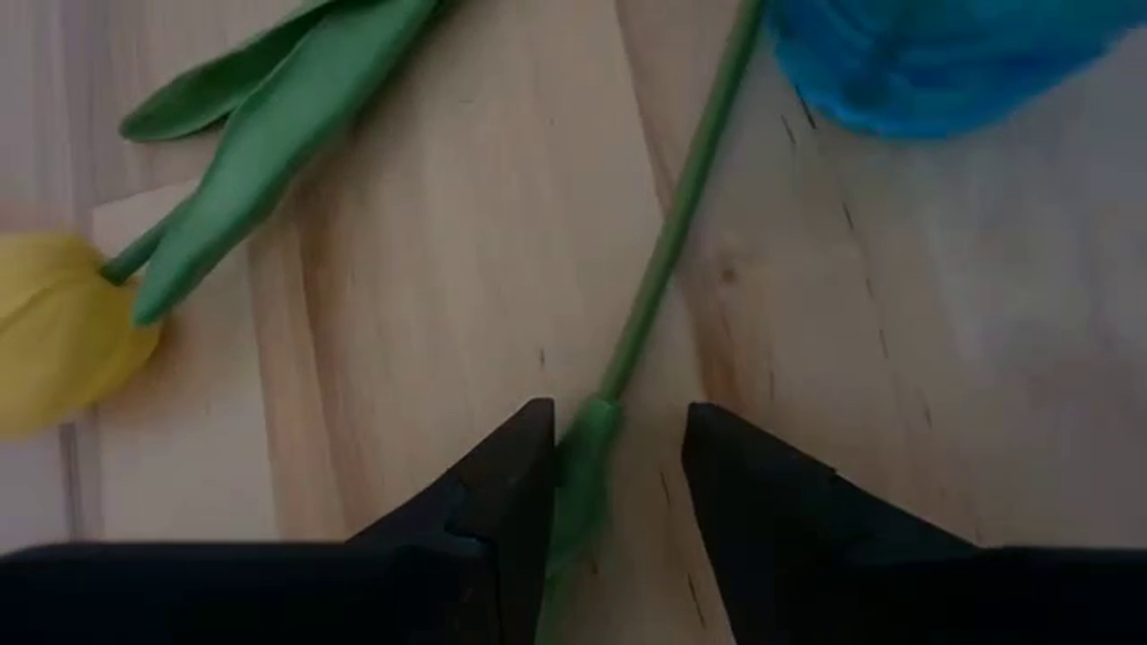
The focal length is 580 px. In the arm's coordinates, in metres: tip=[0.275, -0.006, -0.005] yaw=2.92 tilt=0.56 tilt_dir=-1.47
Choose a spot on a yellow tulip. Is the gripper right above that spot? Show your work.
Yellow tulip: at (74, 348)
Spot straight below the gripper: (632, 428)
Error right in the image ≈ -0.112 m
Error up in the image ≈ 0.016 m
Image right, in the arm's axes = (cos(yaw), sin(yaw)) = (cos(2.92), sin(2.92)) = (-0.976, 0.220)
Image up, in the arm's axes = (-sin(yaw), cos(yaw)) = (-0.220, -0.976)
Move = error right × image right + error up × image up = -0.112 × (-0.976, 0.220) + 0.016 × (-0.220, -0.976) = (0.106, -0.040) m
Target = tip + move = (0.275, -0.006) + (0.106, -0.040) = (0.381, -0.046) m
Distance to move = √(0.106² + (-0.040)²) = 0.113 m
Lined up (within 0.02 m)? 0.113 ≥ 0.02, so no
